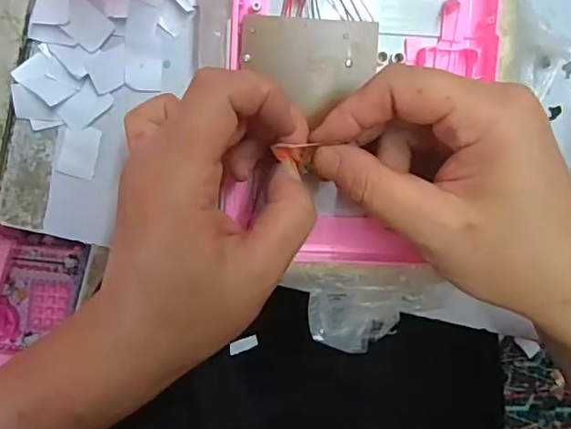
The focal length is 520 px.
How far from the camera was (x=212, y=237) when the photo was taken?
0.193m

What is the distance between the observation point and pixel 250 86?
184mm

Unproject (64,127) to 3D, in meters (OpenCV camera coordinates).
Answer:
(-0.124, -0.050, 0.285)

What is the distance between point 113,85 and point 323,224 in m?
0.139

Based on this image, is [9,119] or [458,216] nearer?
[458,216]

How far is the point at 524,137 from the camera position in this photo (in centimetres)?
17.9

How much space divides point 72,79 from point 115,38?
0.032 meters

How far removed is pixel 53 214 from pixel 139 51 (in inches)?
4.18

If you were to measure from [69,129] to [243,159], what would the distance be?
0.119 metres

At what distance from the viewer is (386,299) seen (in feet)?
0.936

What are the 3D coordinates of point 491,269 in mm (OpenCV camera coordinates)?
(75, 19, 194)

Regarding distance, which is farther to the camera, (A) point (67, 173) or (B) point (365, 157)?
(A) point (67, 173)

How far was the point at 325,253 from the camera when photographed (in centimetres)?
27.8

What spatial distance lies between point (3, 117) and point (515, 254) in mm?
260

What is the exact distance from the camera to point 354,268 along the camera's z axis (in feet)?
0.916

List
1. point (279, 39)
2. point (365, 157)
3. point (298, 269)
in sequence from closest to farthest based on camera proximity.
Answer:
point (365, 157) < point (279, 39) < point (298, 269)

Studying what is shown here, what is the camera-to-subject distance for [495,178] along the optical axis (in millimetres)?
183

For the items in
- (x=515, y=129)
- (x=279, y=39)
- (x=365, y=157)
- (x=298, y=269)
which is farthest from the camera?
(x=298, y=269)

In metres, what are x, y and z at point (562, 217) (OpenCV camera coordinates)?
(0.098, 0.000, 0.188)

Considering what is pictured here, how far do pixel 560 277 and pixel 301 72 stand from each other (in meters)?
0.145

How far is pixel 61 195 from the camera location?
0.296 meters

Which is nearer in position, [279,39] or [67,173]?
[279,39]

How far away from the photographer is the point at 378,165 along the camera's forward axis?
20.8 centimetres
